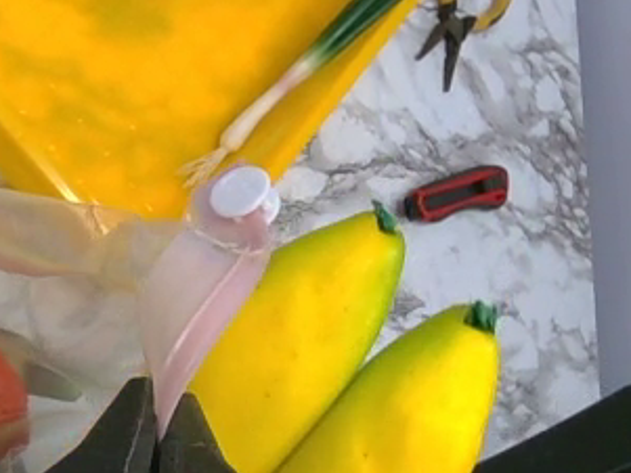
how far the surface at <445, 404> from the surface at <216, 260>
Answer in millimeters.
51 mm
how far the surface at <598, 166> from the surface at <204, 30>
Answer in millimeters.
553 mm
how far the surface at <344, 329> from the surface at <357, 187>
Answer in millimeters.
502 mm
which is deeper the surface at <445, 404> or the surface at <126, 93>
The surface at <126, 93>
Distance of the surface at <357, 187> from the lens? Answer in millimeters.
661 mm
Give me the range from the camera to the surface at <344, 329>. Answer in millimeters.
162 mm
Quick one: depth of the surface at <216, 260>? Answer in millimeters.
151 mm
